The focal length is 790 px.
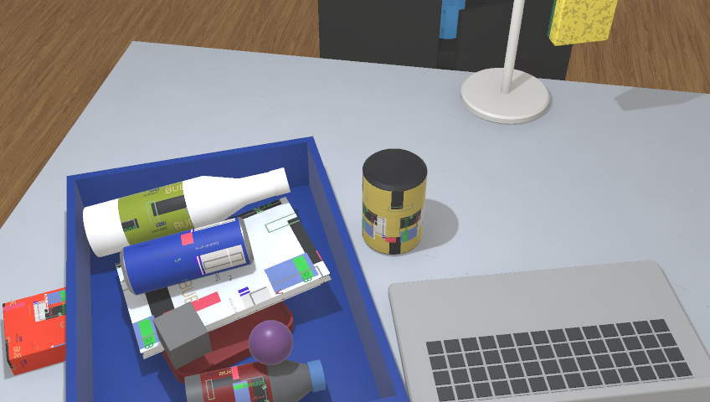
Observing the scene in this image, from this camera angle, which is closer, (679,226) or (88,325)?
(88,325)

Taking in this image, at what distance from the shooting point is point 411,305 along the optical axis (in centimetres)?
87.6

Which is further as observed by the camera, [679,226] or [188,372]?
[679,226]

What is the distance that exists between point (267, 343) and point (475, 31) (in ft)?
3.371

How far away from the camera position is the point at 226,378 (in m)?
0.754

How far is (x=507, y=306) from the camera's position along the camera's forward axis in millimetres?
874

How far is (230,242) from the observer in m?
0.831

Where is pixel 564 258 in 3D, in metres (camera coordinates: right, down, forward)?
(0.251, 0.069, 0.944)

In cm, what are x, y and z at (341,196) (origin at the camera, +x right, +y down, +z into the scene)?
(-1.8, -0.6, 102.5)

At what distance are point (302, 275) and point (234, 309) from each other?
0.081m

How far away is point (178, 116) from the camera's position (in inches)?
45.29

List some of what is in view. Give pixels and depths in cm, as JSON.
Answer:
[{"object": "ball", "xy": [270, 342], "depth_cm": 74.3}, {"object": "box", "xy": [35, 331], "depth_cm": 82.9}, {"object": "bottle", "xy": [175, 208], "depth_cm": 88.6}, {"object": "block", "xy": [182, 335], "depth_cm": 76.4}]

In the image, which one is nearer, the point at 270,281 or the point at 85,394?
the point at 85,394

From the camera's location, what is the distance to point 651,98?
1.184 metres

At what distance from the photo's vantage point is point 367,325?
801mm

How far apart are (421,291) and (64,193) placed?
486 mm

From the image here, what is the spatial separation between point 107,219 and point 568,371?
525 millimetres

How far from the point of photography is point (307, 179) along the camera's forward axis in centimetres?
102.9
